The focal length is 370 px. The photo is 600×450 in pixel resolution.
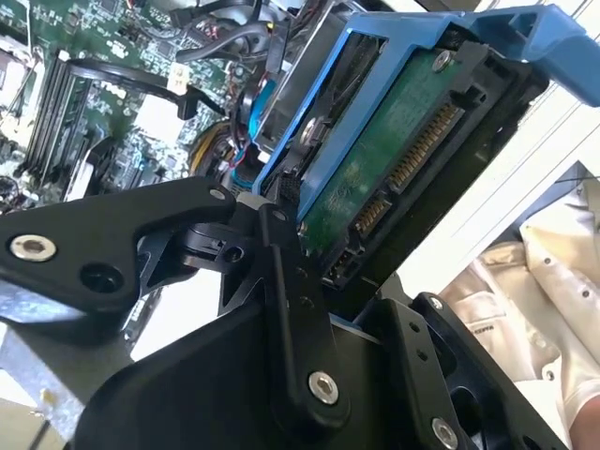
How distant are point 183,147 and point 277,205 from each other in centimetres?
32.5

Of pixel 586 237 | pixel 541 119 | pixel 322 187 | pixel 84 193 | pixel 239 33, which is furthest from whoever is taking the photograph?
pixel 586 237

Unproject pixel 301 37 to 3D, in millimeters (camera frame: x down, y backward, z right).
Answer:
(-134, -264, 2)

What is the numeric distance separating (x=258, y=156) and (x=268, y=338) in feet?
0.925

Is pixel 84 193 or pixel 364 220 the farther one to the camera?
pixel 84 193

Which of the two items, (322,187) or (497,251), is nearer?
(322,187)

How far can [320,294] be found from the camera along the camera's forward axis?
0.086 metres

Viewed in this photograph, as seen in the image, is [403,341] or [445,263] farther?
[445,263]

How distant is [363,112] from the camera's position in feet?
0.387

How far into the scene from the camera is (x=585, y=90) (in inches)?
2.94

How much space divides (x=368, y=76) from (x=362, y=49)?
0.028m

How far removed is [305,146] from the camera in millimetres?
158

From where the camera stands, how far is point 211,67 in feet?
1.219

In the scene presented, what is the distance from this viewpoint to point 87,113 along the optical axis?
0.388 metres

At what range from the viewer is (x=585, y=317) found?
622 millimetres

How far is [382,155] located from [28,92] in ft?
1.377

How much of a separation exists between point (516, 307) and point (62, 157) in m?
0.741

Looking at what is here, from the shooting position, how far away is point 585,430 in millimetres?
576

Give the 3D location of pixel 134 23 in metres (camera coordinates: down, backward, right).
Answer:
(-0.191, -0.350, -0.157)

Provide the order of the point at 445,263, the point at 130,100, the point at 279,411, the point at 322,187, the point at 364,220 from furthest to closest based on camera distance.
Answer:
the point at 445,263, the point at 130,100, the point at 322,187, the point at 364,220, the point at 279,411

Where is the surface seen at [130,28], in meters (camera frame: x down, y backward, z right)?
(-0.187, -0.352, -0.161)

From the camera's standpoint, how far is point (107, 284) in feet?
0.222

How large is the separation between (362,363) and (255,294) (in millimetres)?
30
